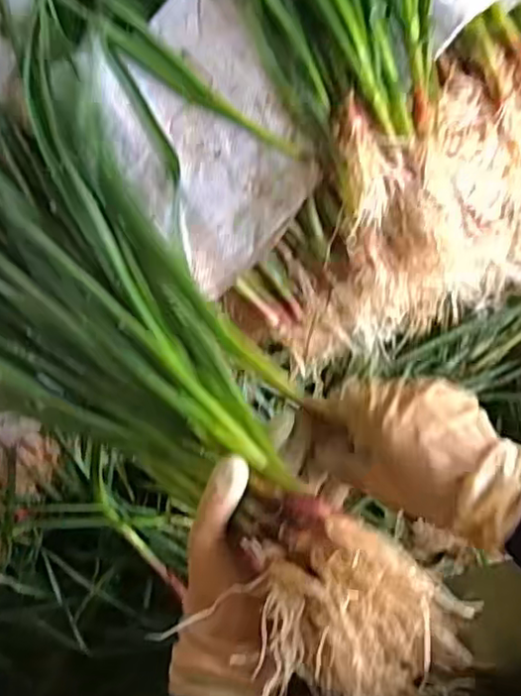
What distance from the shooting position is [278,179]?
566 millimetres

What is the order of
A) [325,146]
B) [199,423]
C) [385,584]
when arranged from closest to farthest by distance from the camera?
[385,584] < [199,423] < [325,146]

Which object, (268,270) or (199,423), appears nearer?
(199,423)

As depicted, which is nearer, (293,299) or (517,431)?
(293,299)

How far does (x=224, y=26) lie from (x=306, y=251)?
0.680 ft

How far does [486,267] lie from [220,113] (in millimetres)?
267

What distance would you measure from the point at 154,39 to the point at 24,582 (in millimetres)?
533

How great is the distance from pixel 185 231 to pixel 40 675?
1.527 ft

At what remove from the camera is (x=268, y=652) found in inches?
14.13

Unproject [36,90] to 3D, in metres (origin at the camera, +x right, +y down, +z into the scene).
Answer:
(-0.200, -0.228, 0.560)

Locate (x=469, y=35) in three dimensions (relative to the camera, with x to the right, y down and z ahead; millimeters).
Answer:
(181, -273, 591)

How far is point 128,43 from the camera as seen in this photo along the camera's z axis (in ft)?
1.854

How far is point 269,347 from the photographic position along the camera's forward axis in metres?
0.723

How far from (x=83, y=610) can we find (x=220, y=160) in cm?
46.2

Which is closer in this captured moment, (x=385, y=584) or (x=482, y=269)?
(x=385, y=584)

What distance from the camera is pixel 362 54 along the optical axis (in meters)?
0.538

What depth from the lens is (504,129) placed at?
591mm

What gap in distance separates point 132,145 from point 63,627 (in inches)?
18.46

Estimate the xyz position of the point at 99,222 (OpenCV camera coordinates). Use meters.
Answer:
(-0.129, -0.100, 0.504)

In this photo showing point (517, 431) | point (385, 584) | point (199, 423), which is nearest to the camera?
point (385, 584)

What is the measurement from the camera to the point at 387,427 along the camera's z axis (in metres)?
0.394

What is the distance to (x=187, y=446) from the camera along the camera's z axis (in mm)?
438

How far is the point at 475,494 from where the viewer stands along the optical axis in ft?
1.214
